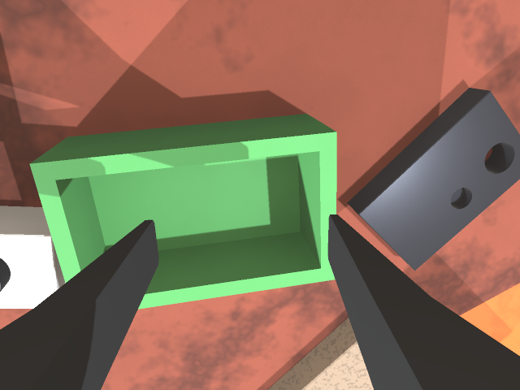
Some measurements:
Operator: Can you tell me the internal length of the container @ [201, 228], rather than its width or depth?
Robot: Around 11.6 cm
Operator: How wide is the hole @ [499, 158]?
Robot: Around 1.9 cm
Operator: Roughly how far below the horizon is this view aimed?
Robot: Around 67°
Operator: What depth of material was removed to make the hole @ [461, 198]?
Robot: Around 0.7 cm
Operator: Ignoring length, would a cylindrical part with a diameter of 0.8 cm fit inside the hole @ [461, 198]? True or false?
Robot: True
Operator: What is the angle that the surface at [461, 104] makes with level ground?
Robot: Around 90°
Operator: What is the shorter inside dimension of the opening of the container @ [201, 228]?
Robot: Around 6.3 cm
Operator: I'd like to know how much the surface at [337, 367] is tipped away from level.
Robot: Around 1°
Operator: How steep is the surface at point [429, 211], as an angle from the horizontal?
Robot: Around 0°
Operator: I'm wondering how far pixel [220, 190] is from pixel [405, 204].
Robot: Around 11.1 cm
